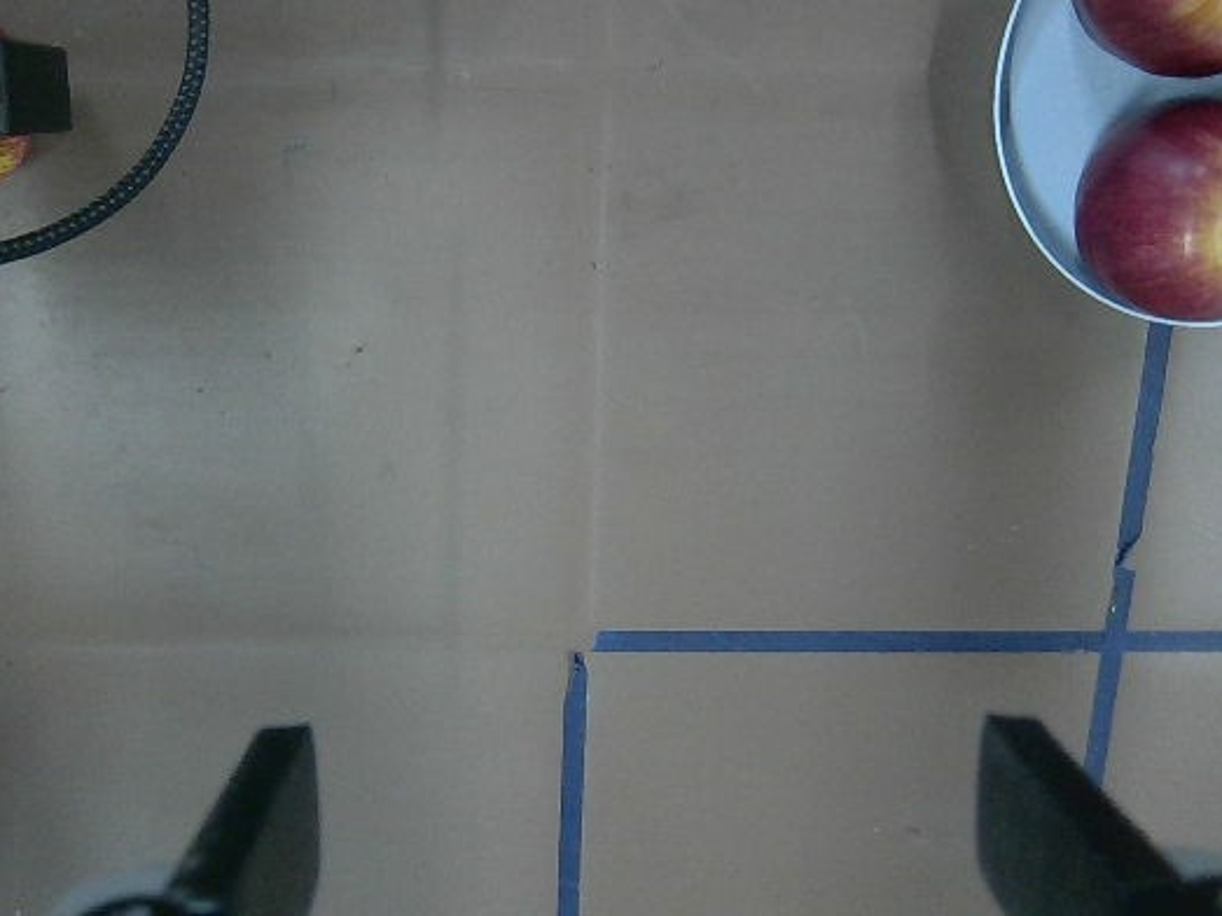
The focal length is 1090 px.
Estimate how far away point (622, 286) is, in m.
0.436
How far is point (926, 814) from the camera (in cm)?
49.9
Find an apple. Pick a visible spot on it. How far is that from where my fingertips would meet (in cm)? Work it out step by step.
Where the fingertips would meet: pixel (641, 749), depth ≈ 16.0 cm
Apple: pixel (1192, 190), depth ≈ 36.6 cm
Forward = object depth − fingertip depth = 36.6 − 16.0 = 20.6 cm
Right of the fingertips ≈ 20.2 cm
Down from the fingertips ≈ -11.5 cm
Distance = √(forward² + right² + down²) = √(20.6² + 20.2² + (-11.5)²) = 31.1 cm
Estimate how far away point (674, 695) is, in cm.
48.1
